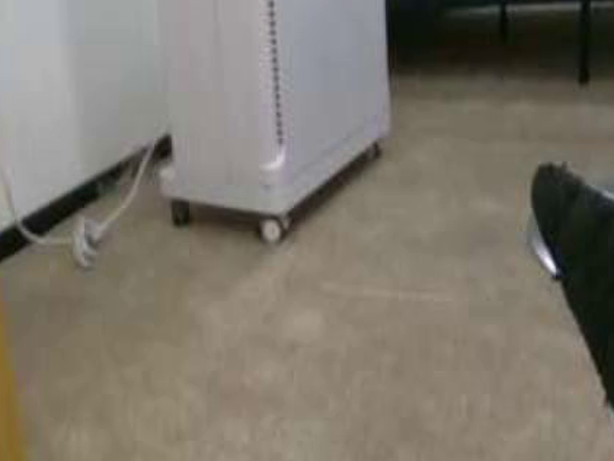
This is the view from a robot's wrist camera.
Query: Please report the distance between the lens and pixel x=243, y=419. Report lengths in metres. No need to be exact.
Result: 0.98 m.
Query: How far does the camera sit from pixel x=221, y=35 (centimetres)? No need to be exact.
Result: 135 cm.
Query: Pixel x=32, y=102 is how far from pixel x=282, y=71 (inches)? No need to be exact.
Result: 25 in.
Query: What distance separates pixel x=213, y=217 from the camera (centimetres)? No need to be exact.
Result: 161 cm.
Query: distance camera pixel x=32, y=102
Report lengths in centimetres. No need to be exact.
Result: 157 cm.
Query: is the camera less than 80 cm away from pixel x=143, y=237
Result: No.
